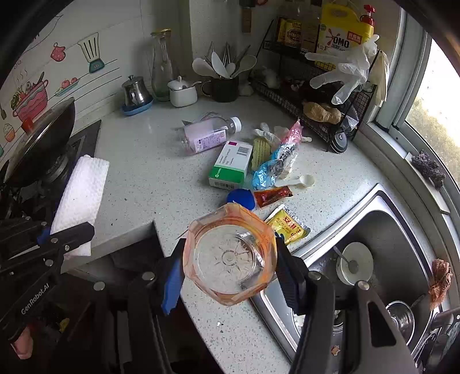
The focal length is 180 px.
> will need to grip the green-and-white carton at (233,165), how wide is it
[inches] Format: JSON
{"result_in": 2.4}
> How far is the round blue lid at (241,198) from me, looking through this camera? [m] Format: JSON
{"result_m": 0.281}
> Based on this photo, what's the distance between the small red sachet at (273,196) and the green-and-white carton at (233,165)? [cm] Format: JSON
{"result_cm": 9.0}
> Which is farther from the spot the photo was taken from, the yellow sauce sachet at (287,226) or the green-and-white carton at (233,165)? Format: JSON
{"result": "green-and-white carton"}
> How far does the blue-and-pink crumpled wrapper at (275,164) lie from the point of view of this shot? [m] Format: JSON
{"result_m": 0.286}
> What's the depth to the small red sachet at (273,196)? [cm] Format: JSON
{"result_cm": 30.2}
